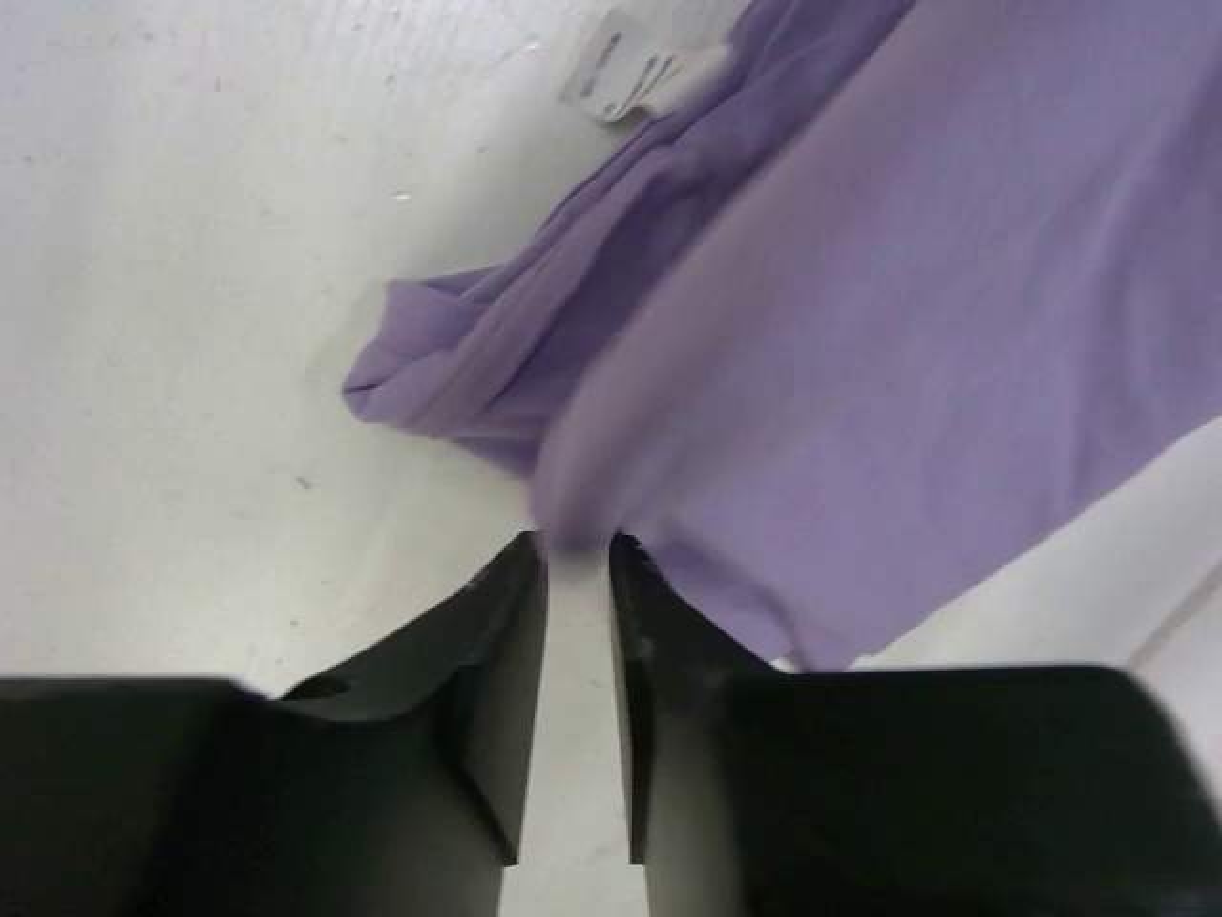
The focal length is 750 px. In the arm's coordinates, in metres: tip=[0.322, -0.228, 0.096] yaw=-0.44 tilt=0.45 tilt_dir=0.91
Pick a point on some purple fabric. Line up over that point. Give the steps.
Purple fabric: pixel (881, 306)
Where the gripper would land: (562, 480)
Offset right in the image ≈ 0.083 m
Offset up in the image ≈ 0.036 m
Image right, in the arm's axes = (cos(yaw), sin(yaw)) = (cos(-0.44), sin(-0.44)) = (0.905, -0.426)
Image up, in the arm's axes = (-sin(yaw), cos(yaw)) = (0.426, 0.905)
Move = offset right * image right + offset up * image up = 0.083 * (0.905, -0.426) + 0.036 * (0.426, 0.905) = (0.090, -0.003) m
Target = tip + move = (0.322, -0.228) + (0.090, -0.003) = (0.412, -0.231) m
Length of the move = sqrt(0.090^2 + (-0.003)^2) = 0.090 m
Lined up before the move (within 0.02 m)? 0.090 >= 0.02, so no
